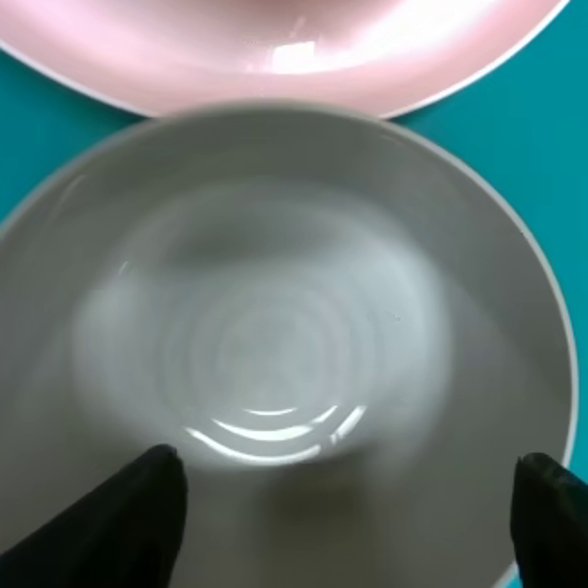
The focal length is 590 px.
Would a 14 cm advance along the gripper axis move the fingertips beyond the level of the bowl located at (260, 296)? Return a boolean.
True
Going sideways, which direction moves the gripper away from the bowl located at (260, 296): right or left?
Right
